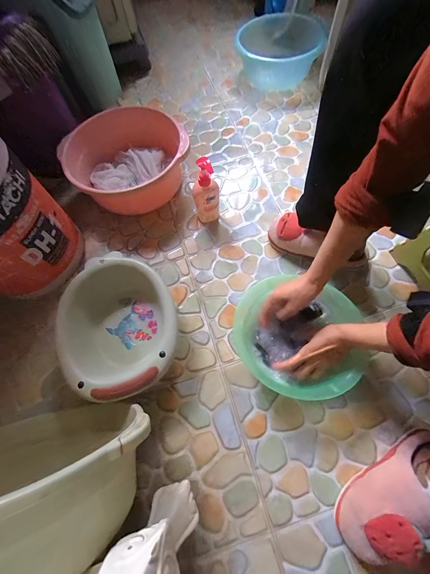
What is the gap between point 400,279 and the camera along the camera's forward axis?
1.932ft

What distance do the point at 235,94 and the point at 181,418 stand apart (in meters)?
1.106

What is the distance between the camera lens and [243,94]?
0.912m

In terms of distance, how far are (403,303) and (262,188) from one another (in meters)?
0.481

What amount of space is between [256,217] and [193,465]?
0.620 m

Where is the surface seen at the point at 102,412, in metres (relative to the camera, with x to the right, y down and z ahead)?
(-0.239, 0.267, 0.513)

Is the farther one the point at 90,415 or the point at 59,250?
the point at 59,250

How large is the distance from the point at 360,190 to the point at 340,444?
46.5cm

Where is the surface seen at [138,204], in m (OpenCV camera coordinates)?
(-0.207, -0.221, 0.648)

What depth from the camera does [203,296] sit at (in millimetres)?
608

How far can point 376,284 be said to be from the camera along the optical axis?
1.936 ft

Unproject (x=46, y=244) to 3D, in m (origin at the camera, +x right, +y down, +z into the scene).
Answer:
(-0.379, -0.095, 0.542)

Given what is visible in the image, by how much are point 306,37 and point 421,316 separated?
129.7 centimetres

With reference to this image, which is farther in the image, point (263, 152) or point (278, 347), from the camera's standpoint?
point (263, 152)

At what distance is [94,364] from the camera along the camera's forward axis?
0.535 meters

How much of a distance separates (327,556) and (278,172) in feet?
2.902

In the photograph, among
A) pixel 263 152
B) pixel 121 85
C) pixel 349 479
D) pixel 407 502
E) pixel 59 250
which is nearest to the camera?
pixel 407 502

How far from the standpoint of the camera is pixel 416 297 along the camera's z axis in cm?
35.6

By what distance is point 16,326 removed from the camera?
0.598 m

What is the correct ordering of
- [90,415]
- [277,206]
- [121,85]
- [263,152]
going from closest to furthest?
[90,415], [277,206], [263,152], [121,85]

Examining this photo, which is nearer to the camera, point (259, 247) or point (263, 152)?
point (259, 247)

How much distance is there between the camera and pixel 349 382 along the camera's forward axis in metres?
0.440

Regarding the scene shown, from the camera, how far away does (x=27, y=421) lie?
0.472 m
